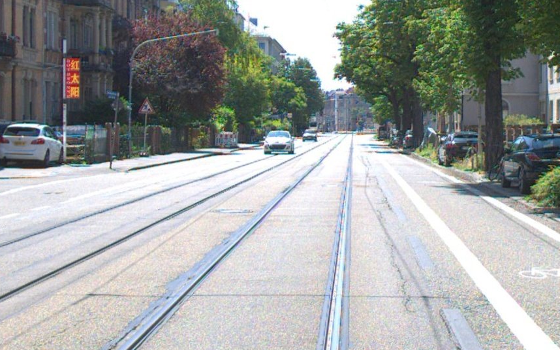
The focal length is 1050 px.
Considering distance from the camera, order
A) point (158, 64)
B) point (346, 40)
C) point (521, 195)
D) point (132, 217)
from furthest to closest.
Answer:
point (346, 40), point (158, 64), point (521, 195), point (132, 217)

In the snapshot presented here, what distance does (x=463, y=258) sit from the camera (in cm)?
1304

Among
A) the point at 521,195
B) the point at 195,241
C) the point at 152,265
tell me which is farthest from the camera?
the point at 521,195

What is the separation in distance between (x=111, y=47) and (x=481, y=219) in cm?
5112

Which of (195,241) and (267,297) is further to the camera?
(195,241)

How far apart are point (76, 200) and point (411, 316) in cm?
1615

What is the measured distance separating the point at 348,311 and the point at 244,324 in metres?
1.18

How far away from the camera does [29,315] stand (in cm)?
895

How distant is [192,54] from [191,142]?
678cm

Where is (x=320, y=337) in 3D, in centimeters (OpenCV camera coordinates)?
(31, 116, 801)

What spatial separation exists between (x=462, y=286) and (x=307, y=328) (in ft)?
9.64

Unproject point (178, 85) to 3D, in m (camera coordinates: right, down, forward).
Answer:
(-6.38, -5.40, 67.44)

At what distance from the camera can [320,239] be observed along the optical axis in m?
15.0

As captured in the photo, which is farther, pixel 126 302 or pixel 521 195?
pixel 521 195

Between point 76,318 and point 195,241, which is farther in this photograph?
point 195,241

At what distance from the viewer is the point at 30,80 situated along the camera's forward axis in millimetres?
57402

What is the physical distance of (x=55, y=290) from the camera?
409 inches

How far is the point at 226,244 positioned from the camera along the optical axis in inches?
571

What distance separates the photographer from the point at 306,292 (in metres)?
10.1

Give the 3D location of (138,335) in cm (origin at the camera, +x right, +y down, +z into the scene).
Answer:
(-107, 116, 827)

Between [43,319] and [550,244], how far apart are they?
27.5 feet

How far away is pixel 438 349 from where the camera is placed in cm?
759

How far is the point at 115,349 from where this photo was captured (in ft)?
25.3
